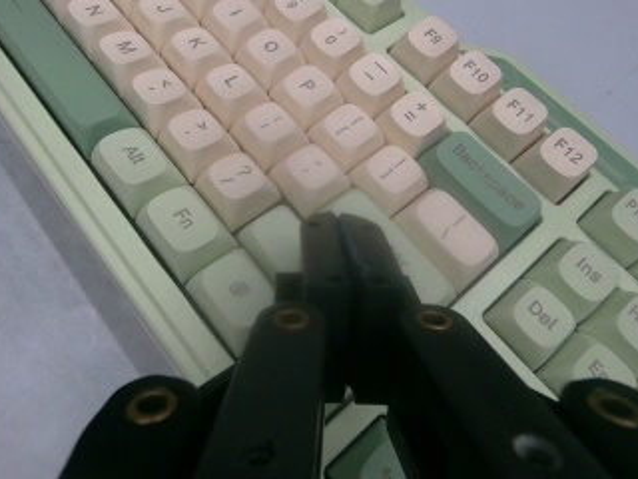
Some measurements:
Camera-to-pixel (623, 182) range?
5.6 inches.
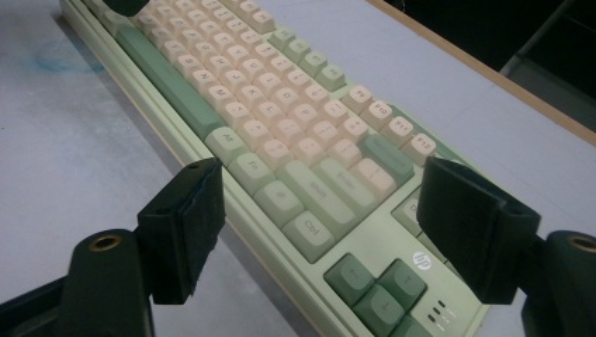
Camera-to-pixel (80, 250) range?
2.5 inches.
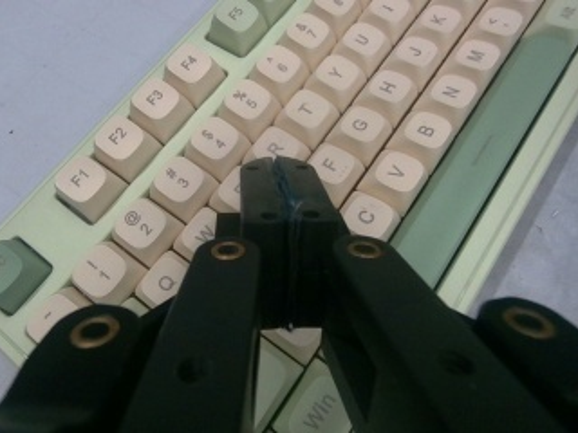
Camera-to-pixel (74, 89) range?
7.5 inches.
